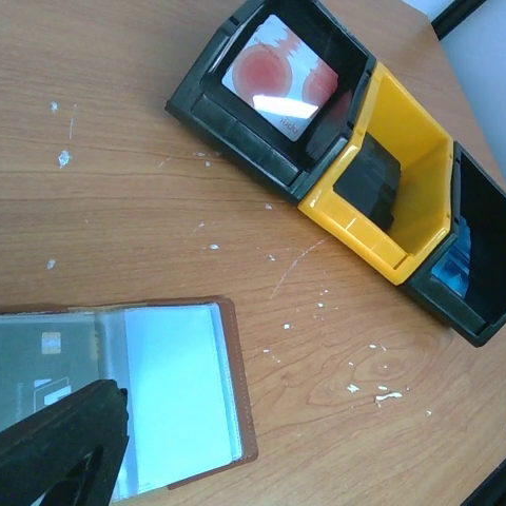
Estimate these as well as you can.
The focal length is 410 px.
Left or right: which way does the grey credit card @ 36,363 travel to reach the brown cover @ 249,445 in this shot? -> right
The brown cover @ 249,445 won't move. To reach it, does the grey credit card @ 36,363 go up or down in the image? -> down
